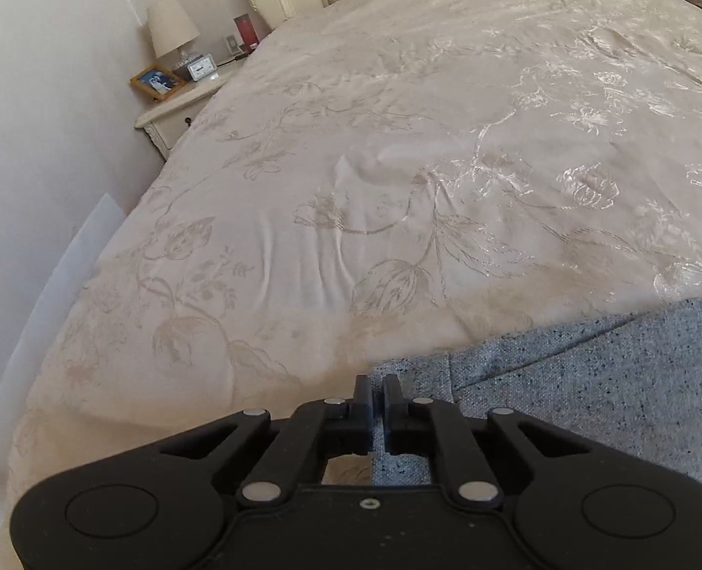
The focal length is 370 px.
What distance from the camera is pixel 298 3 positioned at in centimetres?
114.0

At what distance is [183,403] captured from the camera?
0.201m

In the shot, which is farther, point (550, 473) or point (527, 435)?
point (527, 435)

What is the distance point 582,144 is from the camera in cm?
26.1

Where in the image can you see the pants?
(614, 395)

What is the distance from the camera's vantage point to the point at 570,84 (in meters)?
0.346

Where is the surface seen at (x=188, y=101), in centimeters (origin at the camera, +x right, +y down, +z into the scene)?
(-60.0, -67.2, 113.1)

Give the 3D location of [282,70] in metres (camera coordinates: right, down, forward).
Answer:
(-0.149, -0.450, 0.667)

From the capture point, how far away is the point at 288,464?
0.223 feet

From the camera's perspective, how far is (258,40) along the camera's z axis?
1193 mm

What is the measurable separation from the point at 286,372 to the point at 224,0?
1.617 meters

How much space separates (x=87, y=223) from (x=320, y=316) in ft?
3.764

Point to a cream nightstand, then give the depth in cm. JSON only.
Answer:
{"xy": [180, 109], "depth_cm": 116.9}

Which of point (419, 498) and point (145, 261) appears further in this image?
point (145, 261)

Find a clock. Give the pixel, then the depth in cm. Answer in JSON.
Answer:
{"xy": [200, 67], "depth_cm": 117.7}

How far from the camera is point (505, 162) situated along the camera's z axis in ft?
0.876

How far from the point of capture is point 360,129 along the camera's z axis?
0.358 meters

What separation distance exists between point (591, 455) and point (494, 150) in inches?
10.91

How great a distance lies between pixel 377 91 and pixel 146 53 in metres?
1.437

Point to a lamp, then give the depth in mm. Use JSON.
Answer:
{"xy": [170, 26], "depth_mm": 1072}

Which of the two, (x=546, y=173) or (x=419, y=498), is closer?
(x=419, y=498)

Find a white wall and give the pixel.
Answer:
(47, 123)
